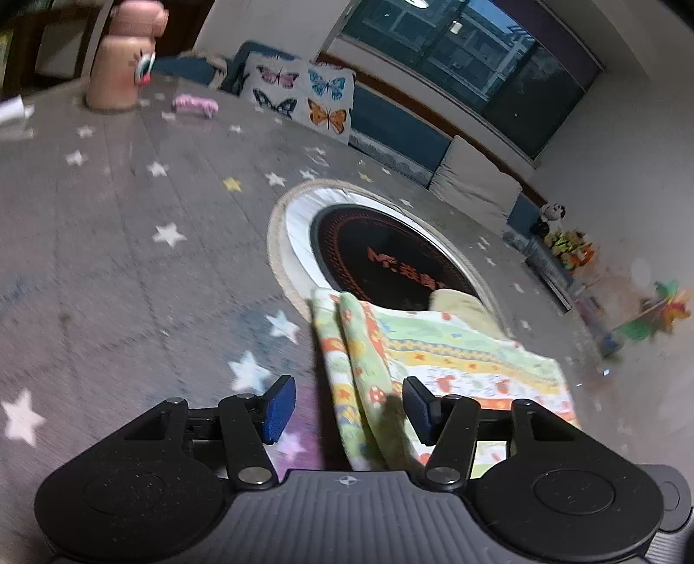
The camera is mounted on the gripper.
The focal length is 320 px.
Q1. How much distance separates the camera from the spot at pixel <426, 67>? Round it.
A1. 2.1 meters

Q2. what is distance between the spot at pixel <470, 123> and the spot at pixel <588, 315>
Round it.
A2. 1.8 meters

Q3. Is the spot at pixel <470, 123> in excess of 3.4 meters from the lens? Answer yes or no.
A3. No

Q4. Would you say the spot at pixel <588, 315> or the spot at pixel <417, 128> is farther from the camera?
A4. The spot at pixel <417, 128>

Q5. In this image, is the spot at pixel <134, 302> over 0.3 meters away from the camera? Answer yes or no.
A5. No

